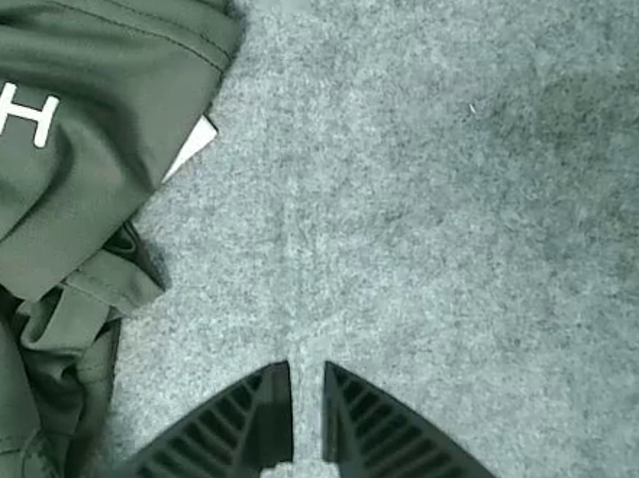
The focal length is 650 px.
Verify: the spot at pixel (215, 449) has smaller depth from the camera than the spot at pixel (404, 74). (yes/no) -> Yes
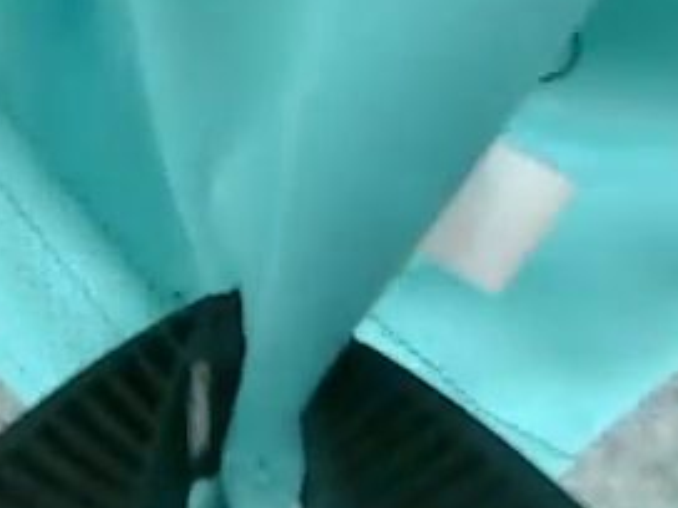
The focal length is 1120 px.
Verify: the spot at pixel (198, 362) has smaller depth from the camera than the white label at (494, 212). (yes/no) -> Yes
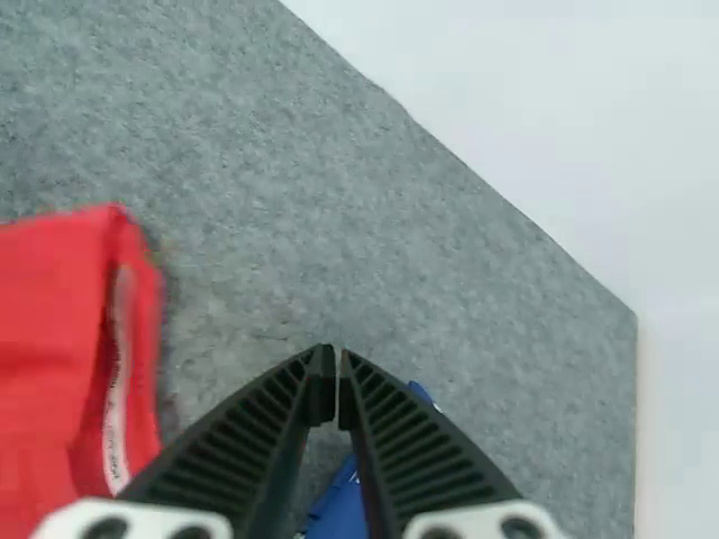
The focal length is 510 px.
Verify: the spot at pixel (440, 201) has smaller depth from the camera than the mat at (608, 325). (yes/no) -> Yes
